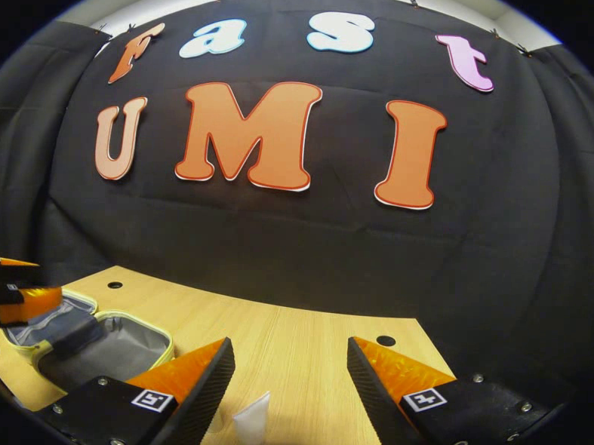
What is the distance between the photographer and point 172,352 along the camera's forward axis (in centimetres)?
33.5

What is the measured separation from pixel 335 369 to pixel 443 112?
0.739 metres

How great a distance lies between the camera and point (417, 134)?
1.641 feet

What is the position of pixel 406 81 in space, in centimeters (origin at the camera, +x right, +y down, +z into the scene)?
(28.3, -41.7, 47.6)

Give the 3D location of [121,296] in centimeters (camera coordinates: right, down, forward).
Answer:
(-51.1, 23.9, 53.9)

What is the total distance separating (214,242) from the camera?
0.617m

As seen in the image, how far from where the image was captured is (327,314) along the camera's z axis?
25.38 inches

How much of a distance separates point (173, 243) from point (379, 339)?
0.642m

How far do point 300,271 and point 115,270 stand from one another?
0.673m

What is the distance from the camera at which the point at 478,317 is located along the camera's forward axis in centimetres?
57.5

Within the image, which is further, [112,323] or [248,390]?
[112,323]

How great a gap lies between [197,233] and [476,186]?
766mm

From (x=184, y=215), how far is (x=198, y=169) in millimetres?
147

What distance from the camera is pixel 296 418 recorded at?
0.904 ft

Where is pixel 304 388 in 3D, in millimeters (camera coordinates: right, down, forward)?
(17, 353, 354)

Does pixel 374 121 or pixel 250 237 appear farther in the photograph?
pixel 250 237

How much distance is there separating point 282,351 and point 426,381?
469 millimetres

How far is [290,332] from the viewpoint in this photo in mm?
542

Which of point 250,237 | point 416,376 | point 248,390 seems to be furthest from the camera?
point 250,237

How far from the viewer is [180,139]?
21.93 inches

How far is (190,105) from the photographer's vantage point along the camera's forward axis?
0.540 metres

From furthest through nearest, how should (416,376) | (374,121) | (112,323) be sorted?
(374,121), (112,323), (416,376)

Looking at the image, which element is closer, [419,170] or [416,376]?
[416,376]
